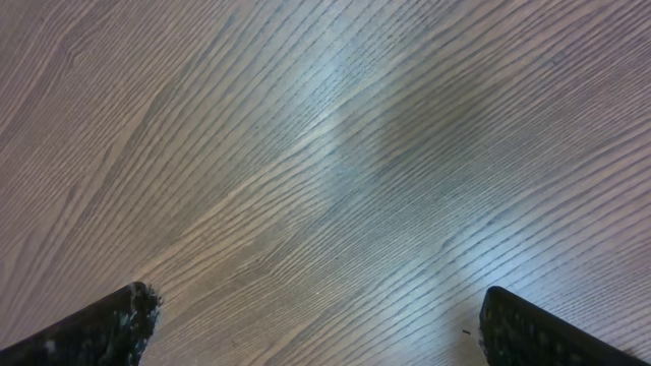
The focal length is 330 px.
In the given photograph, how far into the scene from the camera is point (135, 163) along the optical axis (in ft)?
1.144

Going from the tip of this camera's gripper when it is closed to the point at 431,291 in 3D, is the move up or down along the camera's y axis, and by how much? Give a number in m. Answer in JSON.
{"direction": "down", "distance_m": 0.076}

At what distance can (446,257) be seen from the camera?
32.0 centimetres

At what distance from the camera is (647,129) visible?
0.857 feet

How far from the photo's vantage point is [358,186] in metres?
0.315

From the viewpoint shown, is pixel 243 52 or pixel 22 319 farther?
pixel 22 319

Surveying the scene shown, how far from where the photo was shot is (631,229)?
28.4 cm

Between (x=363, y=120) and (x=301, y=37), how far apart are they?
9.0 centimetres

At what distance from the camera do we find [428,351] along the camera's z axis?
0.353 metres

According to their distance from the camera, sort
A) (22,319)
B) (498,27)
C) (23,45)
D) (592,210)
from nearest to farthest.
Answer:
(498,27) < (592,210) < (23,45) < (22,319)

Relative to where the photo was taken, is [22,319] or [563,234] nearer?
[563,234]

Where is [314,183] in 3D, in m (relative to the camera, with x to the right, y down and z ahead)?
(-0.008, 0.002, 0.321)

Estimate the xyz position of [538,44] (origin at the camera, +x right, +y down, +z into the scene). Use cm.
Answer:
(17.0, -10.8, 25.8)

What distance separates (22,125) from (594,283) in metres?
0.605

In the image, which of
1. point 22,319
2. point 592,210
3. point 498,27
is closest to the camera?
point 498,27

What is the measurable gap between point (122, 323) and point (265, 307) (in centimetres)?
31.6

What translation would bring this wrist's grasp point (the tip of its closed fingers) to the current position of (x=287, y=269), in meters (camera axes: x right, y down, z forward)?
(-0.038, 0.060, 0.259)

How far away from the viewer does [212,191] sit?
0.343 m

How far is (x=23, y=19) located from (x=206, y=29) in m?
0.194

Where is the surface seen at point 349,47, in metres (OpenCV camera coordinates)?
(0.023, -0.115, 0.281)

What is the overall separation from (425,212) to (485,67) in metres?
0.135

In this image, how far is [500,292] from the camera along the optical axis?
88 millimetres

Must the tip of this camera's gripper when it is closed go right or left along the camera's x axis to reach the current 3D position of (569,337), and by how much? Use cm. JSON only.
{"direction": "right", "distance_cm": 4.9}

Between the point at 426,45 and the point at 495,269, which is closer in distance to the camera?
the point at 426,45

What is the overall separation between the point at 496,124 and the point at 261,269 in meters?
0.271

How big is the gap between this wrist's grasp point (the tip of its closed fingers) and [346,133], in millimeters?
223

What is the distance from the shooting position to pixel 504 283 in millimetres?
317
